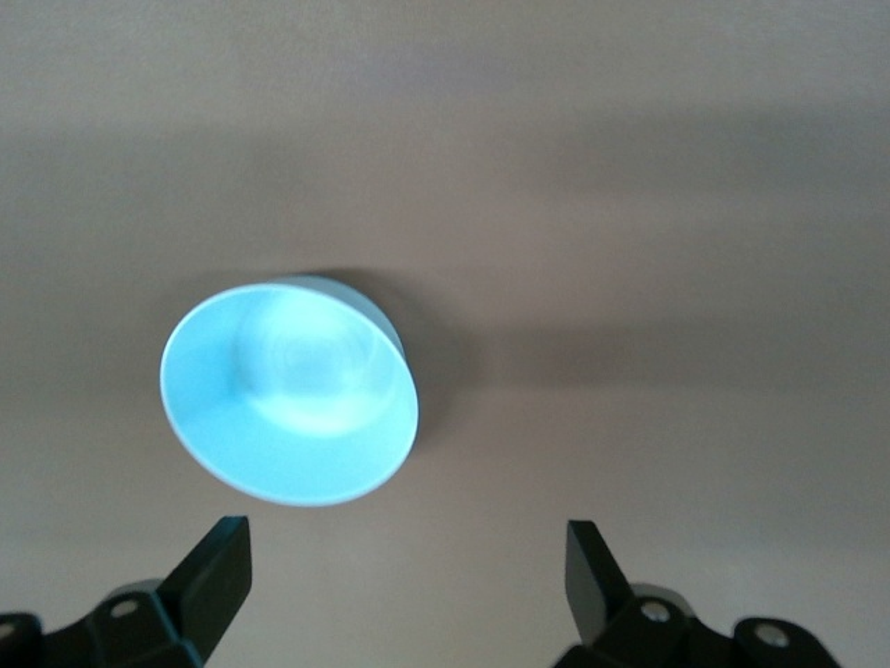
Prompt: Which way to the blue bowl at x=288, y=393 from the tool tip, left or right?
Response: Looks like left.

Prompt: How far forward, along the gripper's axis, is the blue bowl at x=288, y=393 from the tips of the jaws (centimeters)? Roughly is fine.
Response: 13 centimeters more.

